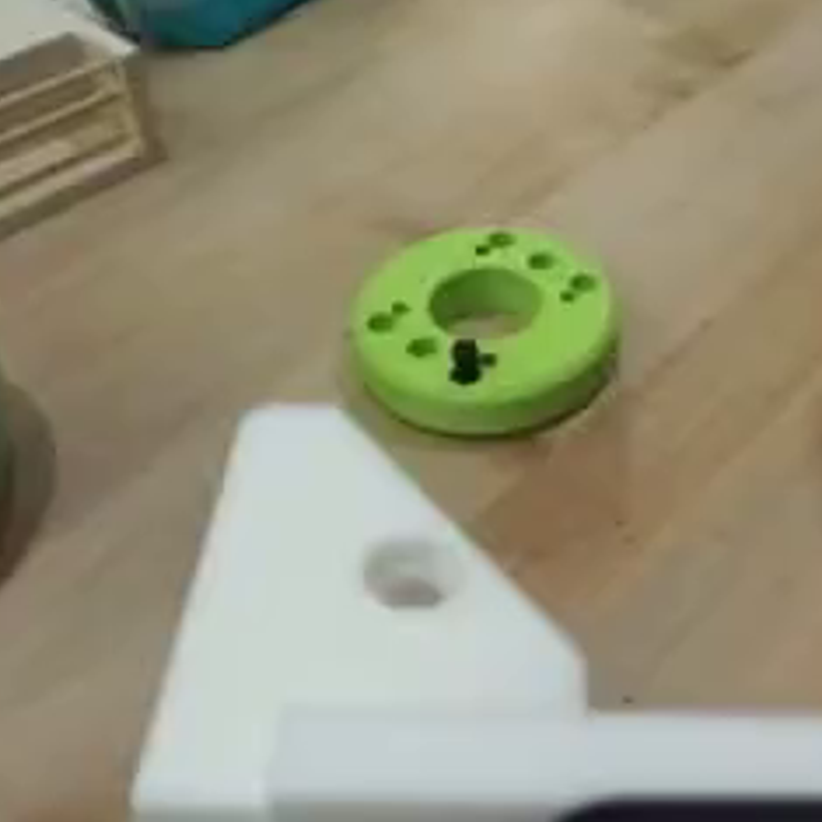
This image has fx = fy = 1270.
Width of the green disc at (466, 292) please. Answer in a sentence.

The width of the green disc at (466, 292) is 9 centimeters.

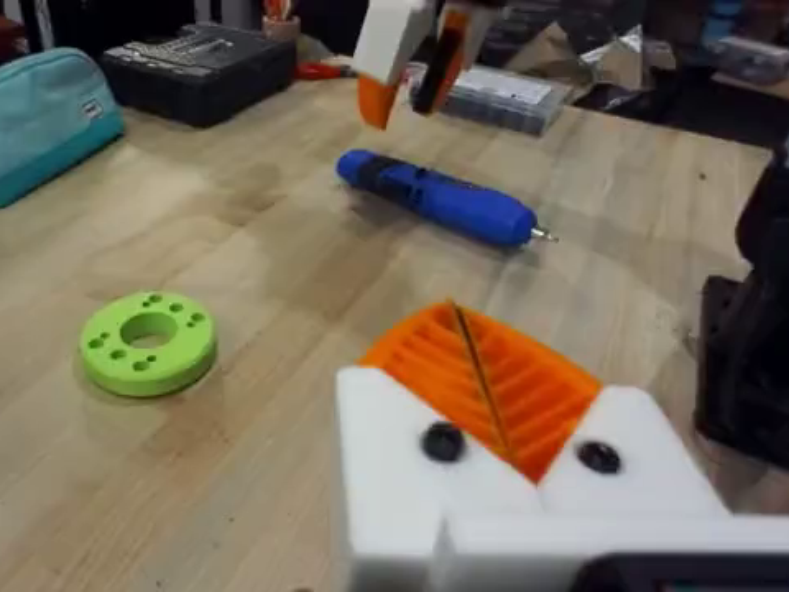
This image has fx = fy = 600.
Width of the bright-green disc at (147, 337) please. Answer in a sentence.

The width of the bright-green disc at (147, 337) is 9 centimeters.

